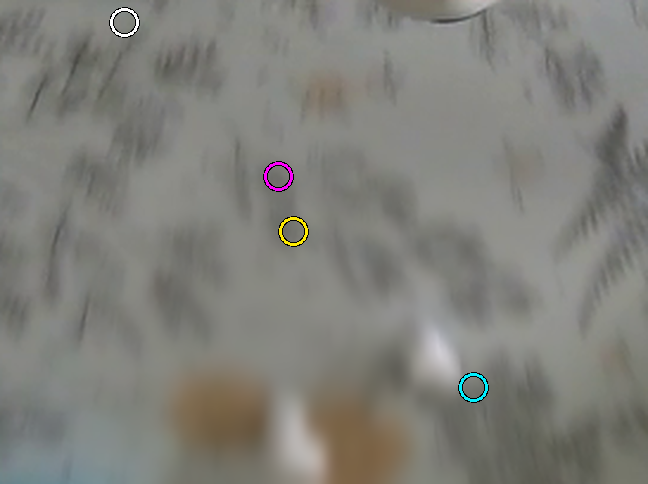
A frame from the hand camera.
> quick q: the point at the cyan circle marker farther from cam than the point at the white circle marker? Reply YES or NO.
YES
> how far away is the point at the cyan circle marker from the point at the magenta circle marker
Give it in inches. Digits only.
3.7
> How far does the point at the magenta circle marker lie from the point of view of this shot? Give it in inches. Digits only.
10.1
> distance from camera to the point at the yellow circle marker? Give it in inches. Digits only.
10.4
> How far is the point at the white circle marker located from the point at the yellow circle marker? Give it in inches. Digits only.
2.7
